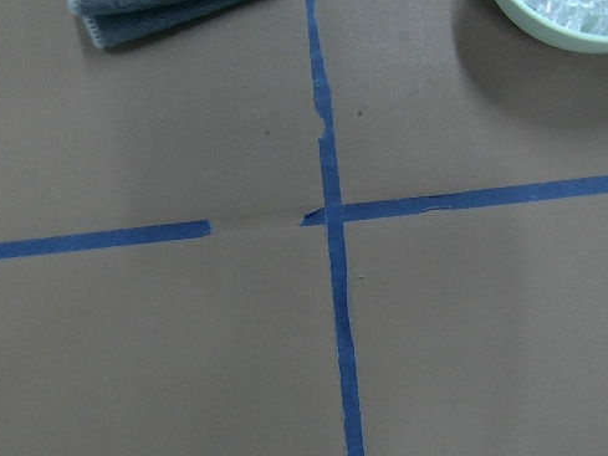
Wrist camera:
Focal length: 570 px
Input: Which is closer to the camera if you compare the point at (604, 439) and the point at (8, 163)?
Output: Should be the point at (604, 439).
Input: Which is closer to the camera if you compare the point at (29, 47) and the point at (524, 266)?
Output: Should be the point at (524, 266).
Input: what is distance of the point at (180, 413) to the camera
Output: Its depth is about 13.0 inches.
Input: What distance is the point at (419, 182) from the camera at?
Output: 12.8 inches from the camera.
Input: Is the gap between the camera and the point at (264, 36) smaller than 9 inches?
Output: no
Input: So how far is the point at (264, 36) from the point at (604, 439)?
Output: ~11.7 inches
